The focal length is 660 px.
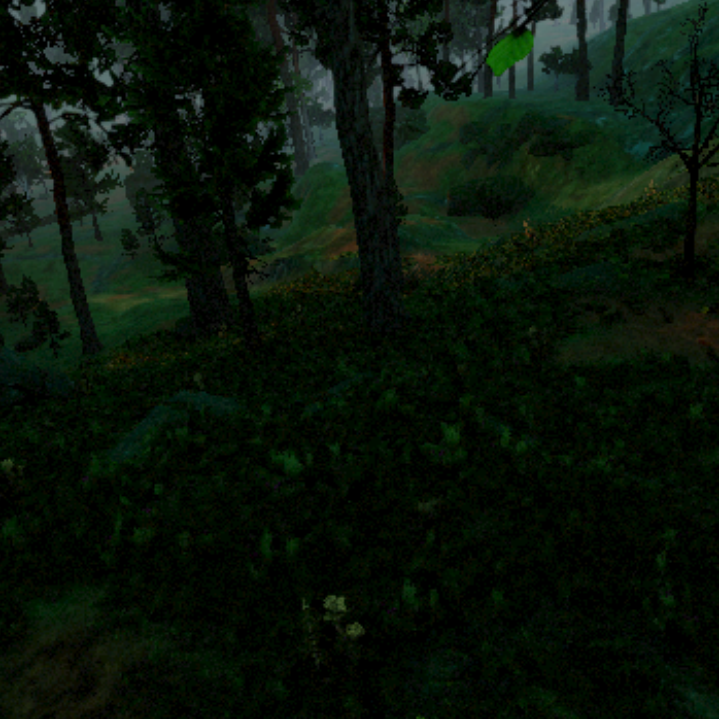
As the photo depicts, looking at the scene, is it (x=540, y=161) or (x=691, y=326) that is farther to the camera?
(x=540, y=161)

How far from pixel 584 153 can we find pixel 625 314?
130 ft

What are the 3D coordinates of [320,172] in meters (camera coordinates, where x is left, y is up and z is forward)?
(4.03, 19.80, 66.67)

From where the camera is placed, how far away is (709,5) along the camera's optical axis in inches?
2471

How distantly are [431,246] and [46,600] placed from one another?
3476cm

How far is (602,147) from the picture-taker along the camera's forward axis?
49693 mm

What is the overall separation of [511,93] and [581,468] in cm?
7273

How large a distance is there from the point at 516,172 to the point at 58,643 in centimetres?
5469

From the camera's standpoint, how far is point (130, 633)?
7.08 metres

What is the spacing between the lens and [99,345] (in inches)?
1547

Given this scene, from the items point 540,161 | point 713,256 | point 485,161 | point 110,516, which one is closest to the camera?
point 110,516

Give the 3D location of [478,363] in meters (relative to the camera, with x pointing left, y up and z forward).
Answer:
(-2.53, 0.00, 14.00)

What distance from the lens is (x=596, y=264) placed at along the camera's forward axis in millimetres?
18214

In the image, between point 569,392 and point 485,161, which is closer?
point 569,392

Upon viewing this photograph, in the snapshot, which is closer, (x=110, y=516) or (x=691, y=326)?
(x=110, y=516)

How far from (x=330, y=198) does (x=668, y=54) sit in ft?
118

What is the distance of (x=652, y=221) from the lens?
20.9m

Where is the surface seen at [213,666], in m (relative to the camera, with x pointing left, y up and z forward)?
(1.28, -2.64, 6.43)

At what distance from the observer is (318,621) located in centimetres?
568

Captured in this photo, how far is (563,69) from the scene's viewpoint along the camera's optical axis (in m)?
69.1

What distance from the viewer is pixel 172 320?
39.2 meters

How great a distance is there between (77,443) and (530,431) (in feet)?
29.5

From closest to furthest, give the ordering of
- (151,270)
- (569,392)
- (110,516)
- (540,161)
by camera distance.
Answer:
(110,516), (569,392), (540,161), (151,270)
